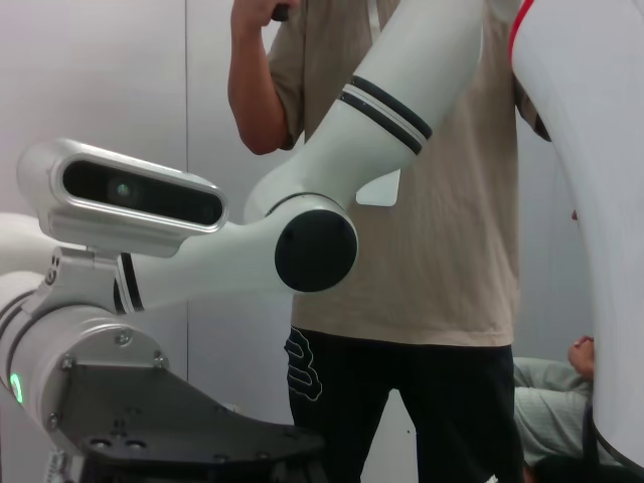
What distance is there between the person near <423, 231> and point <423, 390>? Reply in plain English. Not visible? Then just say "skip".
Straight line: 24.3 cm.
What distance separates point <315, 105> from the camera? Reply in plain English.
92.7 cm from the camera.
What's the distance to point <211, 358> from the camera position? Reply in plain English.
The depth is 135.7 cm.
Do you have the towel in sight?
no
